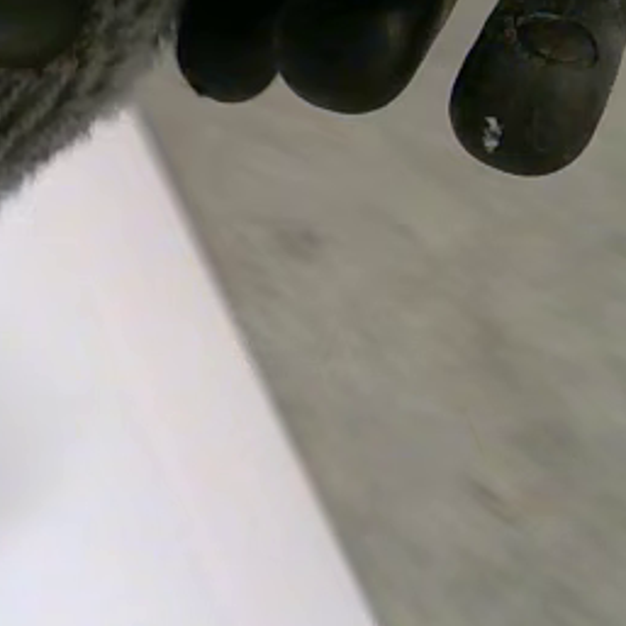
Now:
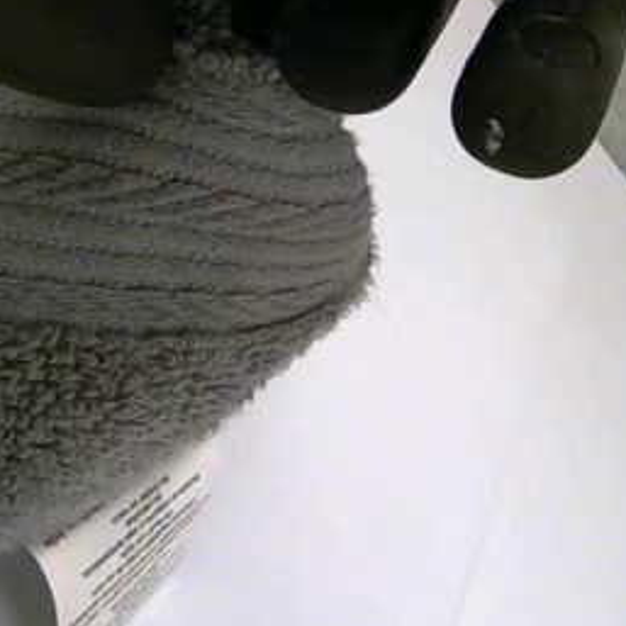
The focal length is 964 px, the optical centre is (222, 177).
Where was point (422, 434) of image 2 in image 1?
out of view
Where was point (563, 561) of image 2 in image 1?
out of view
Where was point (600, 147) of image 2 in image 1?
out of view
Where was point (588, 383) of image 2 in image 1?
out of view
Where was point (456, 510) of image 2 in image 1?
out of view
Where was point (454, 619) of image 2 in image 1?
out of view
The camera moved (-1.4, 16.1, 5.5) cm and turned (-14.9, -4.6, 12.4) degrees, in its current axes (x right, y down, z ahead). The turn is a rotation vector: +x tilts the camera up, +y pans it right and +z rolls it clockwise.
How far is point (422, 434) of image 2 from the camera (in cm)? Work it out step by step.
Same point in image 1: out of view, so can't triangulate
Depth ≈ 27.9 cm
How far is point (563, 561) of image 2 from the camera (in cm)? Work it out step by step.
Same point in image 1: out of view, so can't triangulate
Depth ≈ 29.8 cm
